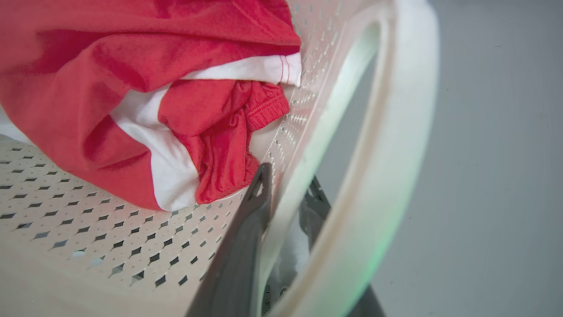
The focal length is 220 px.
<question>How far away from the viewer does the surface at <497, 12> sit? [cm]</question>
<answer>39.3 cm.</answer>
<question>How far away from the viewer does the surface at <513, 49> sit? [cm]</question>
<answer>38.8 cm.</answer>
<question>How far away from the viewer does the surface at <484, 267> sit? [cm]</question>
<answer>34.9 cm.</answer>
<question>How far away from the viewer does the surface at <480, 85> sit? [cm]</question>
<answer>37.2 cm.</answer>
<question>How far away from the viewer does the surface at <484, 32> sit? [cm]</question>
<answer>39.0 cm.</answer>
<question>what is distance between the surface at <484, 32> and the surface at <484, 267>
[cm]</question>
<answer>43.2 cm.</answer>
